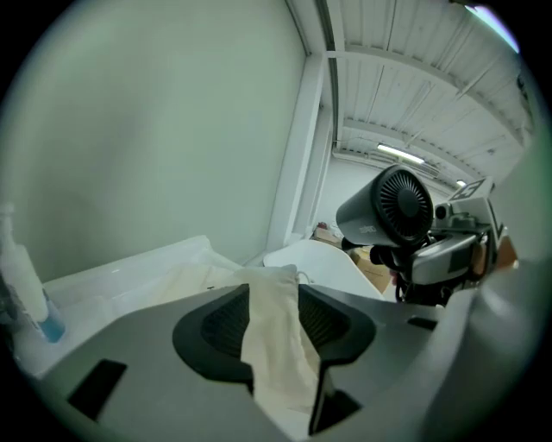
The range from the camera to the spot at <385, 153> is 305.8 cm.
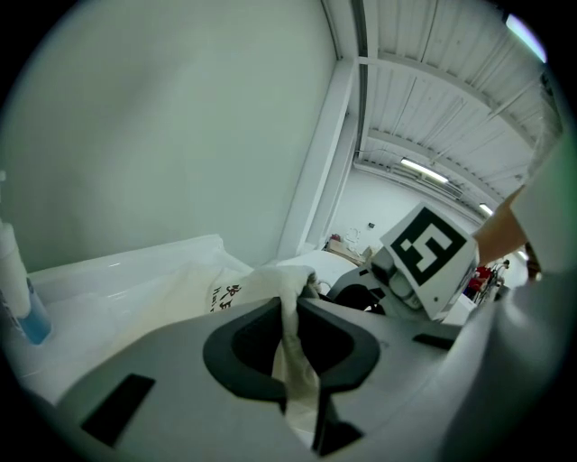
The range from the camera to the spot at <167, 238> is 32.4 cm.
